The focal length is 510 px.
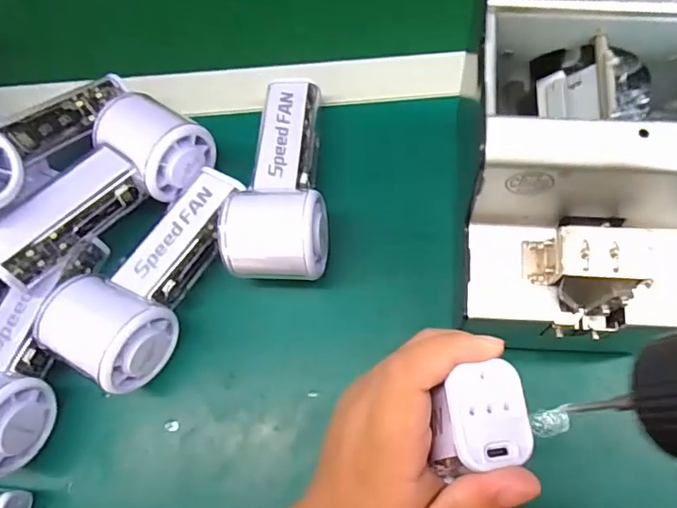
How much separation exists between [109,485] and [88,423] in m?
0.04

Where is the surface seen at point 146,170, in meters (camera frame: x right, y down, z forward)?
(-0.121, -0.053, 0.354)

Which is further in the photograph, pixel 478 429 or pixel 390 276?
pixel 390 276

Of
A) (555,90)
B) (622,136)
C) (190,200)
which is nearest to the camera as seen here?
(622,136)

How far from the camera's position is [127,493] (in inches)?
12.96

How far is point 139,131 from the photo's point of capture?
36.7 cm

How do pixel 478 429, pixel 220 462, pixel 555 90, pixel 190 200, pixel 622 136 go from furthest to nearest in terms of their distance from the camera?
pixel 190 200
pixel 220 462
pixel 555 90
pixel 622 136
pixel 478 429

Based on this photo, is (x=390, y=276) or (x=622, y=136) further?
(x=390, y=276)

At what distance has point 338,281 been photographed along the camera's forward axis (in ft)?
1.18

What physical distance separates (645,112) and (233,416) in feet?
1.05

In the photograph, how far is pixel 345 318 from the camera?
355mm

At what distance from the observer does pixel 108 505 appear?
328 millimetres

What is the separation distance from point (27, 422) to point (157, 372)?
0.07m

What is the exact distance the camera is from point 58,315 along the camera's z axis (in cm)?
32.3

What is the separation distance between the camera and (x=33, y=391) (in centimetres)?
32.7

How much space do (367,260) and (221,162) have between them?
13.3cm

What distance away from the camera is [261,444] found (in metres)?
0.33

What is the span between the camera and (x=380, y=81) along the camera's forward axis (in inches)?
17.06

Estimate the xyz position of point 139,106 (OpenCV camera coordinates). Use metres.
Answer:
(-0.131, -0.098, 0.373)

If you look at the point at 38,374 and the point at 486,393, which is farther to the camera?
the point at 38,374

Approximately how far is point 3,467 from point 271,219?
210 mm

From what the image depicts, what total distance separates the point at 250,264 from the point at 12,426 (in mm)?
161

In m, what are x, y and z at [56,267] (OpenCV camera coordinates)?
(-0.177, 0.010, 0.353)
